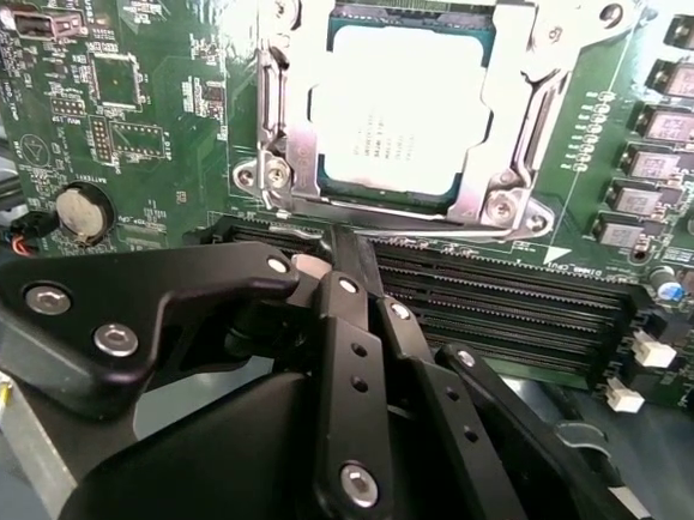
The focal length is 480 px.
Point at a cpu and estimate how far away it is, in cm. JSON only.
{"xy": [399, 114], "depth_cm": 13.2}
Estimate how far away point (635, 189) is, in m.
0.13
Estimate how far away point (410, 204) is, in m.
0.15
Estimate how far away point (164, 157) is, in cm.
16.7
